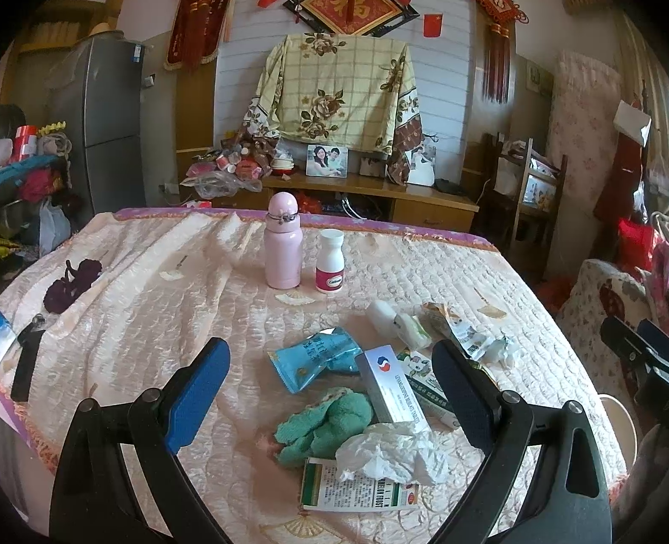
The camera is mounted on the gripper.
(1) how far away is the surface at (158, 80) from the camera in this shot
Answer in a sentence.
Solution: The depth is 47.9 inches.
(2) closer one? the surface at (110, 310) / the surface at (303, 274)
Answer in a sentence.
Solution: Pretty sure it's the surface at (110, 310).
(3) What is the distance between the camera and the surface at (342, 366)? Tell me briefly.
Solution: About 12.0 inches from the camera.
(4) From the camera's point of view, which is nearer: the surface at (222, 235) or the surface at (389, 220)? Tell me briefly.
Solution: Should be the surface at (222, 235).
